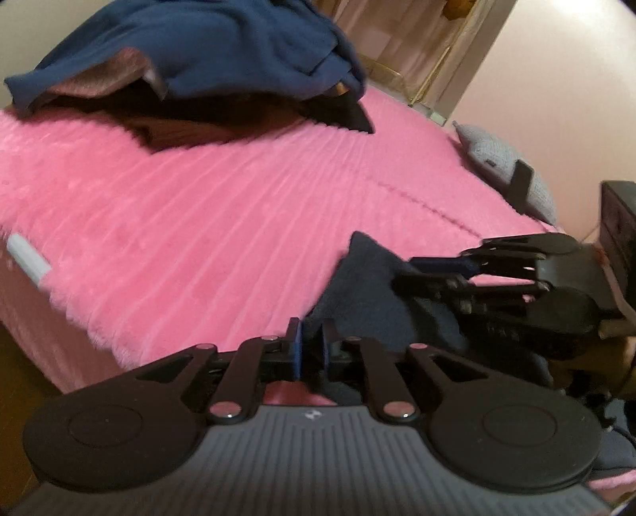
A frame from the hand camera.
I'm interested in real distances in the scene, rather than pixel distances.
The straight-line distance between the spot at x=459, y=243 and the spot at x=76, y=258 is 390 millimeters.
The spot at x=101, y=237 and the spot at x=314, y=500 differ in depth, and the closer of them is the spot at x=314, y=500.
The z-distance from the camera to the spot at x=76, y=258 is 143 millimeters.
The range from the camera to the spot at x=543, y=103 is 1006 millimeters.
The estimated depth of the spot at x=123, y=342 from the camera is 126 millimeters.
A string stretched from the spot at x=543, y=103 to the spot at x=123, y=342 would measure 1740 millimeters.
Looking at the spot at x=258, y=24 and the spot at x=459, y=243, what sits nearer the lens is the spot at x=258, y=24.
